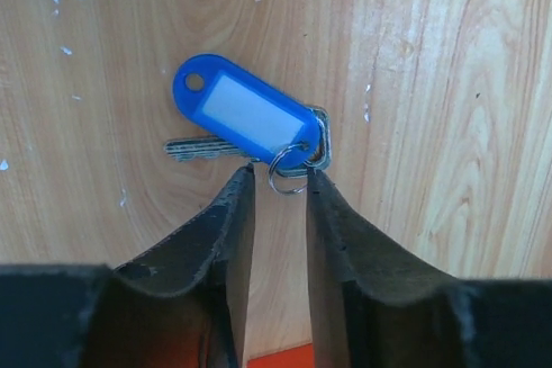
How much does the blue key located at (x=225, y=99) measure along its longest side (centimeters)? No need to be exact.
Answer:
5
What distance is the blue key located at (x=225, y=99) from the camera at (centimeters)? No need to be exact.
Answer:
14
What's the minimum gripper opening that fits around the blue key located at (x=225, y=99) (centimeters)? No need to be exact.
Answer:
2
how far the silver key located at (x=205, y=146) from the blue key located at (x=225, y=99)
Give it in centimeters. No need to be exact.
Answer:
2
